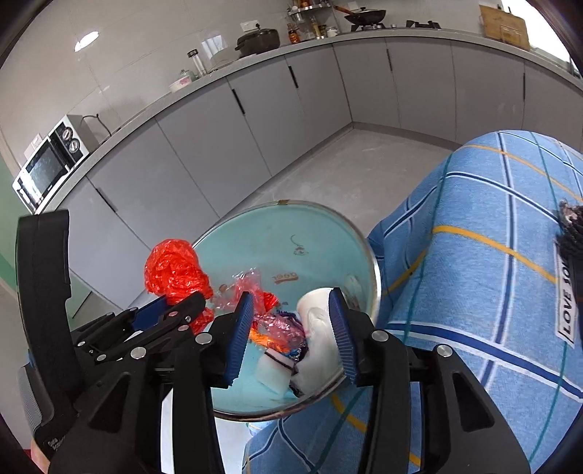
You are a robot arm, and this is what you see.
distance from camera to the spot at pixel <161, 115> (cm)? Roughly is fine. 75 cm.
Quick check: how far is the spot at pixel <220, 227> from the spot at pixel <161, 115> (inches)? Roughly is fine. 34 in.
